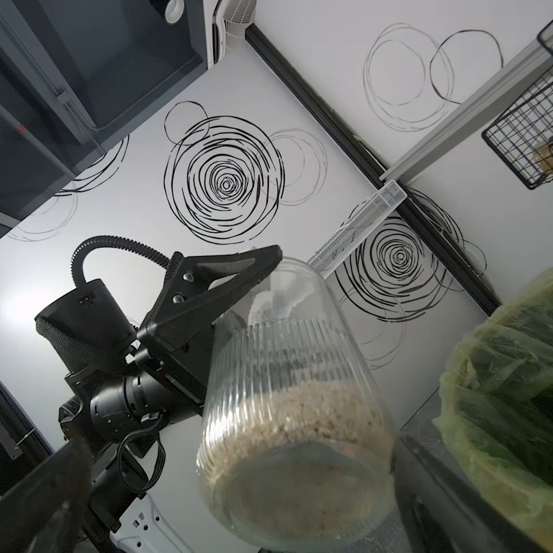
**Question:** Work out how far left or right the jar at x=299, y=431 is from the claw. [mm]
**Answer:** right: 18 millimetres

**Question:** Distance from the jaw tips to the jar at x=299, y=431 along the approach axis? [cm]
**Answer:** 0.5 centimetres

